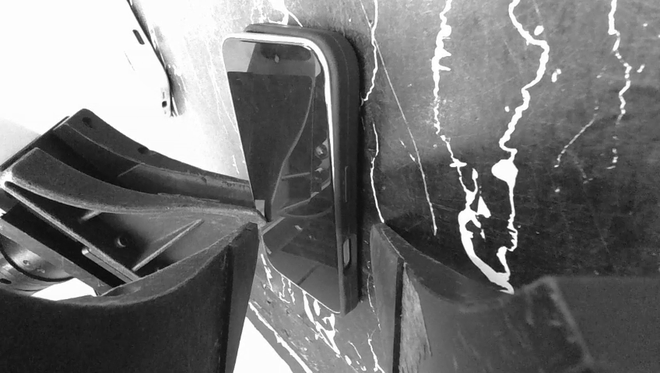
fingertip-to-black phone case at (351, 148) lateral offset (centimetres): right 1.7
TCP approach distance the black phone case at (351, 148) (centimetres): 1.7
